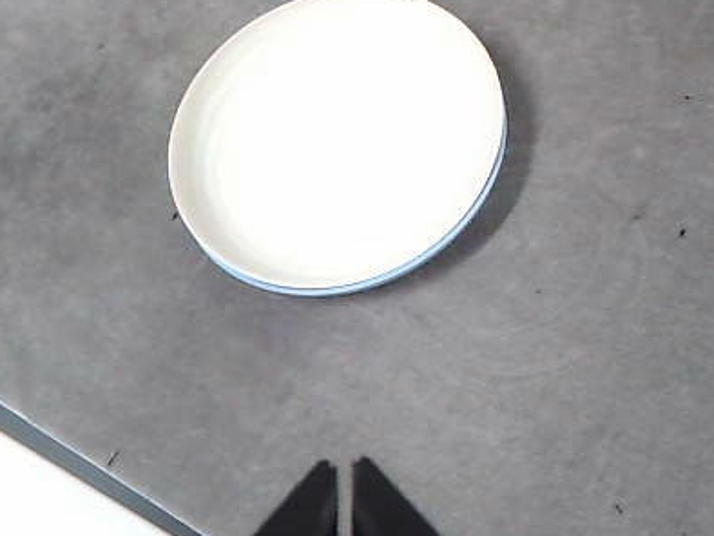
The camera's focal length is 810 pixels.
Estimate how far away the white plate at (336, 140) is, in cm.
47.1
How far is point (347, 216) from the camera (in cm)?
47.6
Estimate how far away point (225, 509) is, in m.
0.428
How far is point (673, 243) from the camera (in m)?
0.425
